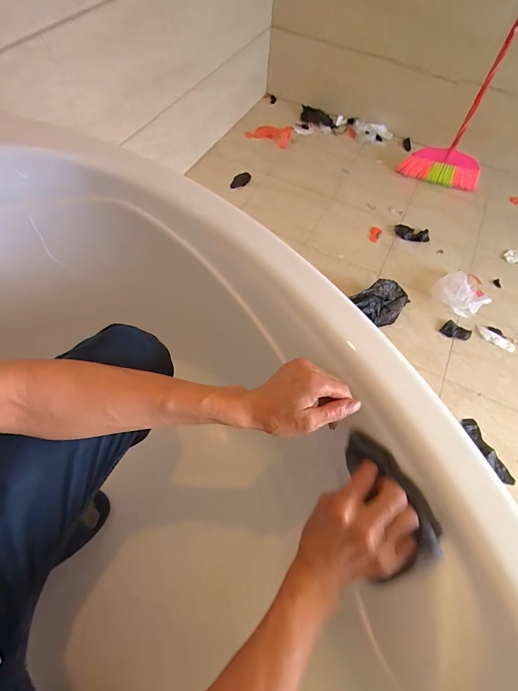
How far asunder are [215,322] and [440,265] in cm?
96.1

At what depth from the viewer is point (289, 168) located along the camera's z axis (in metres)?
1.383

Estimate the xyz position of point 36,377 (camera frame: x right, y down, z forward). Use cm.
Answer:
(-22.5, 3.2, 33.0)

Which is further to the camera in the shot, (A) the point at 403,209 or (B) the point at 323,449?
(A) the point at 403,209

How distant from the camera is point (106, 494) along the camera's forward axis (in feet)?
2.104

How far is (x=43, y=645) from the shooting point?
53.8 cm

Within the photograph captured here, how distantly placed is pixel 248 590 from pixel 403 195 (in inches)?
57.18

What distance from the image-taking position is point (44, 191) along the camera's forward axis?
1.684 ft

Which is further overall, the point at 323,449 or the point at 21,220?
the point at 323,449

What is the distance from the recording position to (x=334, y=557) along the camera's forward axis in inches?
12.84

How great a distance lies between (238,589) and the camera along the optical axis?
1.992 feet

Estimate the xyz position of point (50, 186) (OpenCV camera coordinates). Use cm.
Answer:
(-32.7, -24.9, 51.1)

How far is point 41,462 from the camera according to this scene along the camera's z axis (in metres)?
0.365

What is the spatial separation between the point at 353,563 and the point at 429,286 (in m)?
1.053

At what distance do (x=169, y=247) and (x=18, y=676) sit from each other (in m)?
0.579

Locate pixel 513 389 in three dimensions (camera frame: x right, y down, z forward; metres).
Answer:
(0.763, 0.133, 0.976)

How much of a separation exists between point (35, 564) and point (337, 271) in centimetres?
112.8

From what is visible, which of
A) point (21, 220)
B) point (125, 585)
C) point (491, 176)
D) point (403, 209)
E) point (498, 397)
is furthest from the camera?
point (491, 176)

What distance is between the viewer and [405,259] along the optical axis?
119.7 cm

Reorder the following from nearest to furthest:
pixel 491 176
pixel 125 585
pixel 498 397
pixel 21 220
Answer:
pixel 21 220 → pixel 125 585 → pixel 498 397 → pixel 491 176

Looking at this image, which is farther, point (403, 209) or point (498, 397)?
point (403, 209)

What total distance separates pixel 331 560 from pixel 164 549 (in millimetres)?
433

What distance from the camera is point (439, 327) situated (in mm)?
1070
